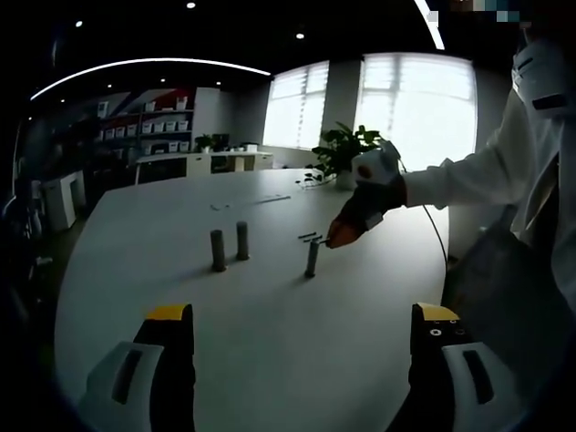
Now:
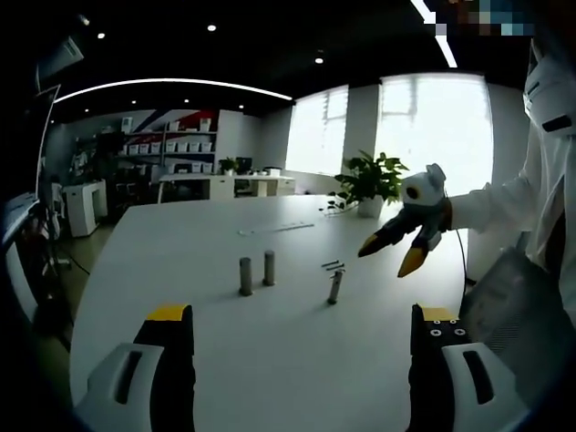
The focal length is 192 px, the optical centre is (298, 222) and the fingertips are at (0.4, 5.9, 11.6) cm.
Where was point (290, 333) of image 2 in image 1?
[266, 309]
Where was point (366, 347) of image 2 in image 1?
[348, 323]
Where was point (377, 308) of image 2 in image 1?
[357, 281]
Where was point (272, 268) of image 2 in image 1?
[246, 241]
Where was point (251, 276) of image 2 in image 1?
[223, 251]
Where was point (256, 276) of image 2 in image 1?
[229, 251]
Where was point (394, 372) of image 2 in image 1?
[377, 346]
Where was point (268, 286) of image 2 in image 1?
[242, 260]
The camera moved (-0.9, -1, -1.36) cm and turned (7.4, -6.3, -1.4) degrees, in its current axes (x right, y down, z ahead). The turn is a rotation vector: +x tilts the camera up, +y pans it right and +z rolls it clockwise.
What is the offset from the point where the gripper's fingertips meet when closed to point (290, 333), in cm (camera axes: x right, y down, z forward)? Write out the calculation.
Same point in image 1: (266, 309)
Lens distortion: too large to triangulate
Depth by eye ~ 23.4 cm
Right of the camera ~ -1.1 cm
Down from the camera ~ 15.4 cm
From the fingertips = (right, down, depth) - fingertips = (-1.1, 15.4, 23.4) - (0.4, 5.9, 11.6) = (-1.5, 9.5, 11.8) cm
Between the fingers? no
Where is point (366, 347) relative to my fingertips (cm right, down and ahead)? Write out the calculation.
Same point in image 1: (348, 323)
Lens distortion: too large to triangulate
Depth by eye ~ 21.0 cm
Right of the camera ~ 9.4 cm
Down from the camera ~ 17.2 cm
From the fingertips = (right, down, depth) - fingertips = (9.4, 17.2, 21.0) - (0.4, 5.9, 11.6) = (9.0, 11.3, 9.4) cm
Between the fingers? no
